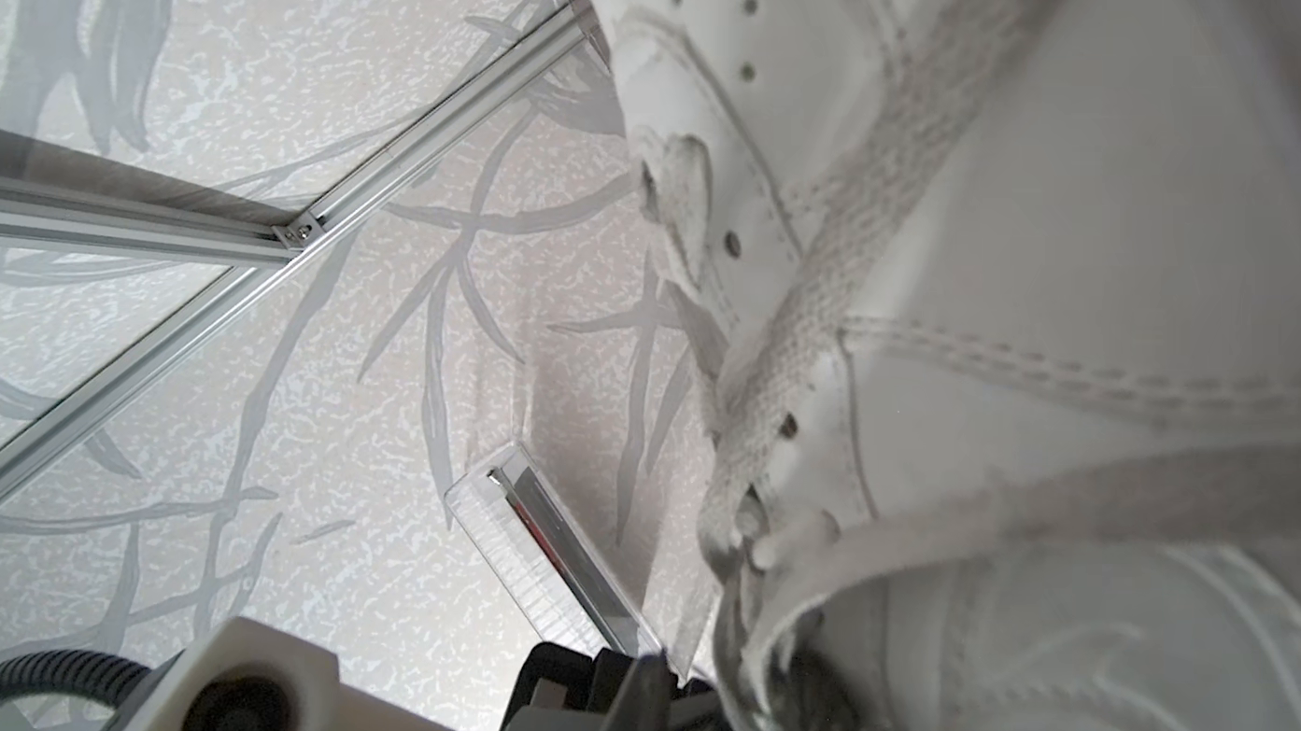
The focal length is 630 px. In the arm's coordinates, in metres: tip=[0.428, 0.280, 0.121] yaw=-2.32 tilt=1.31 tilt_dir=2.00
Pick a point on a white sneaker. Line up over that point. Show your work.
White sneaker: at (1126, 74)
Where the gripper would land: (769, 640)
Gap right in the image ≈ -0.037 m (measured in the arm's xy plane; from this camera angle, the point appears right of the landing spot)
Gap up in the image ≈ 0.040 m
Image right, in the arm's axes = (cos(yaw), sin(yaw)) = (cos(-2.32), sin(-2.32)) = (-0.681, -0.732)
Image up, in the arm's axes = (-sin(yaw), cos(yaw)) = (0.732, -0.681)
Move = gap right × image right + gap up × image up = -0.037 × (-0.681, -0.732) + 0.040 × (0.732, -0.681) = (0.054, 0.000) m
Target = tip + move = (0.428, 0.280) + (0.054, 0.000) = (0.482, 0.280) m
Length of the move = √(0.054² + 0.000²) = 0.054 m
Lined up before moving (within 0.02 m)? 0.054 ≥ 0.02, so no
